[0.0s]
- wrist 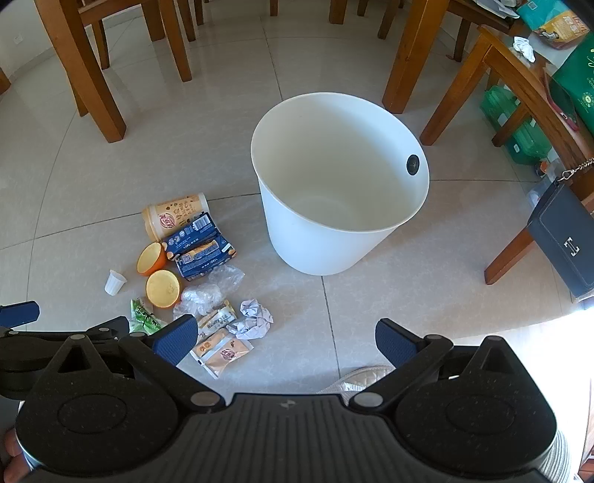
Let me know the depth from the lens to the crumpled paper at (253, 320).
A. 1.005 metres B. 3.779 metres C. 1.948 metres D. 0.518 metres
D. 0.518 metres
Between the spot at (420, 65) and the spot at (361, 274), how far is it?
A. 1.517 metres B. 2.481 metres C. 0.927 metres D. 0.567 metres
D. 0.567 metres
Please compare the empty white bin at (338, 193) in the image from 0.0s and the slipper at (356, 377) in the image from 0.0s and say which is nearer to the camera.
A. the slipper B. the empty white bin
A. the slipper
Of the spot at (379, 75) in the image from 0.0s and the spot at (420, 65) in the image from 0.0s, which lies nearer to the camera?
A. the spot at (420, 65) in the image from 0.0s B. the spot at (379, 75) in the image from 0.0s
A. the spot at (420, 65) in the image from 0.0s
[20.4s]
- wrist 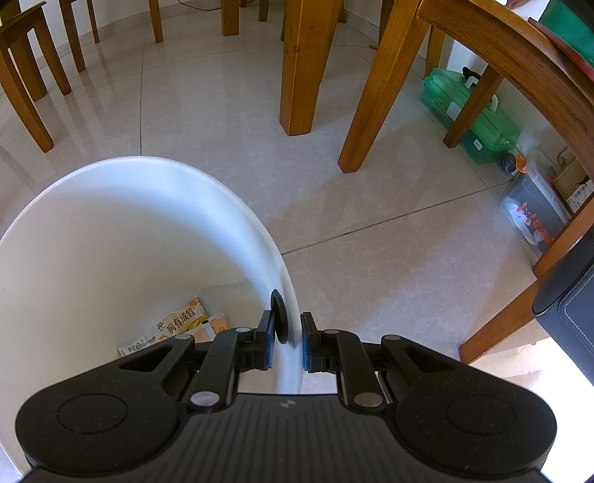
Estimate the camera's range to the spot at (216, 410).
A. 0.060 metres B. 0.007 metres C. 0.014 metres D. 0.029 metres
A. 0.060 metres
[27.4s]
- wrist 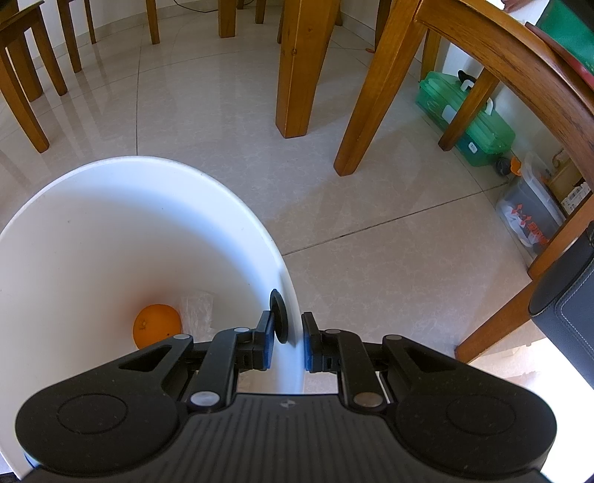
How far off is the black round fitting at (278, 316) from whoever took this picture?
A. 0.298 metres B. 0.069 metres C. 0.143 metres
C. 0.143 metres
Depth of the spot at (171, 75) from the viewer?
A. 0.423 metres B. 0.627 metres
B. 0.627 metres
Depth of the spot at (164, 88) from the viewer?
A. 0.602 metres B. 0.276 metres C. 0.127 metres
A. 0.602 metres
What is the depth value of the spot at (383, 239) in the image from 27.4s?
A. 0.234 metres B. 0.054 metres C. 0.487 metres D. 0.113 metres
C. 0.487 metres
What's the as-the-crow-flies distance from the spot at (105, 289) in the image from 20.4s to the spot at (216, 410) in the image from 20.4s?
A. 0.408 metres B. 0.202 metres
B. 0.202 metres
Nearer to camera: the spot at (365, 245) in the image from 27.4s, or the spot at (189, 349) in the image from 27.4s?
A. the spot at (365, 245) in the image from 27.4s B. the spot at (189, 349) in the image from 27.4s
B. the spot at (189, 349) in the image from 27.4s
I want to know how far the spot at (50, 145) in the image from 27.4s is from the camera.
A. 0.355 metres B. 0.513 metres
B. 0.513 metres
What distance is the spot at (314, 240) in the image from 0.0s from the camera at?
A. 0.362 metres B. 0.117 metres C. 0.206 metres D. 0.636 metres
A. 0.362 metres
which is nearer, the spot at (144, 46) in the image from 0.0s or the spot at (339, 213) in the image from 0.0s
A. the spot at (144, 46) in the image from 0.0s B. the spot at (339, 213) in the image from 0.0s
B. the spot at (339, 213) in the image from 0.0s
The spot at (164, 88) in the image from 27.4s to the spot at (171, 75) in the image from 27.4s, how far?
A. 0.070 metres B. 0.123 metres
A. 0.070 metres
